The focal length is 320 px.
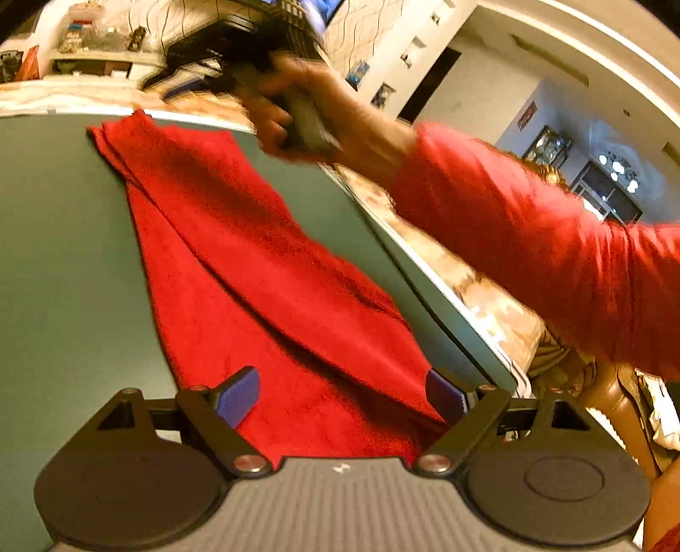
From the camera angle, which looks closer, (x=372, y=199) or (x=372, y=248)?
(x=372, y=248)

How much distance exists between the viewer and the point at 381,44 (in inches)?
82.69

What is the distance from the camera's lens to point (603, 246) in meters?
0.215

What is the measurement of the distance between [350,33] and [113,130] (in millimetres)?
2538

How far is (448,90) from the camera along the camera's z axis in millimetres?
3516

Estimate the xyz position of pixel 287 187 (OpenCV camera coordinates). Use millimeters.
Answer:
(-74, -136, 389)

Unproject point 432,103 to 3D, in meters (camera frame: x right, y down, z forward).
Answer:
(1.215, -2.632, 3.697)

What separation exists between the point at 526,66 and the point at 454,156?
4.514 meters

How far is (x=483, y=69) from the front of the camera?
315.0 cm

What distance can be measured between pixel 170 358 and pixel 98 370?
0.043 m

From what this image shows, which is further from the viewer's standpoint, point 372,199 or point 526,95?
point 526,95

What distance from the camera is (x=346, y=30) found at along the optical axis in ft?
6.143

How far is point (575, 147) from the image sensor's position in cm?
382.8

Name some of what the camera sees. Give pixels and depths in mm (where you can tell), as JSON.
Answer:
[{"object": "red cloth", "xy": [255, 263], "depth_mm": 244}, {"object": "green table", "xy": [64, 255]}, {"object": "red sleeve", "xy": [531, 246], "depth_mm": 232}]

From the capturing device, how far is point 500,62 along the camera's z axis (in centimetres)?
300.1

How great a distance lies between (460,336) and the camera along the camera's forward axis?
1.133ft

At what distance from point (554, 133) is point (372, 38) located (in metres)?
3.547

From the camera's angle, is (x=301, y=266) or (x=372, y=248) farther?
(x=372, y=248)
